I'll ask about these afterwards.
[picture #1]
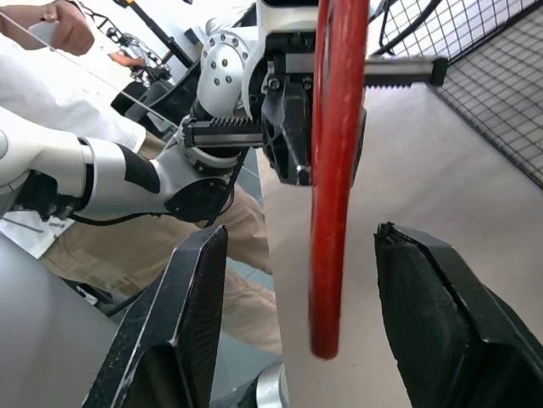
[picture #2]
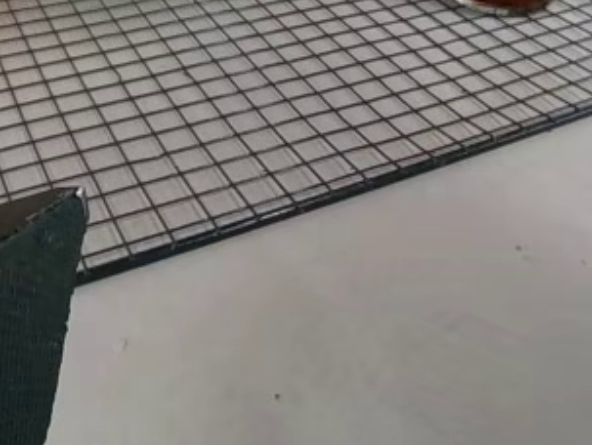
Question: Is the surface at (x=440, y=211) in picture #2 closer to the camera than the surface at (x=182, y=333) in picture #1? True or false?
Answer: false

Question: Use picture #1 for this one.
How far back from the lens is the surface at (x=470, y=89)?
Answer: 32.9 cm

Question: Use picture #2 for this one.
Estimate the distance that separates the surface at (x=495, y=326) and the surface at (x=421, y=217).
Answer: 4.7 cm

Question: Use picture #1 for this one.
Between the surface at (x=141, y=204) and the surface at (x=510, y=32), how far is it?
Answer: 40.6 cm

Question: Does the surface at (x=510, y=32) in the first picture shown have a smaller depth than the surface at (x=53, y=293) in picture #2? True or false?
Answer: false

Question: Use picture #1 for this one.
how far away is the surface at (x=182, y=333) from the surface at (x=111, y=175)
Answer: 26.6 cm

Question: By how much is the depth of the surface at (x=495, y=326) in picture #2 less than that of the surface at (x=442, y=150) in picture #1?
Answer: 9.8 cm

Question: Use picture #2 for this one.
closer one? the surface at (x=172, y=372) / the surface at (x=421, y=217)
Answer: the surface at (x=172, y=372)

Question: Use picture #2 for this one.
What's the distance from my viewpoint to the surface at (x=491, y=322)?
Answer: 21.3 cm

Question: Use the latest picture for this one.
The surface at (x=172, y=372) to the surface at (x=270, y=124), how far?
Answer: 11.5 cm

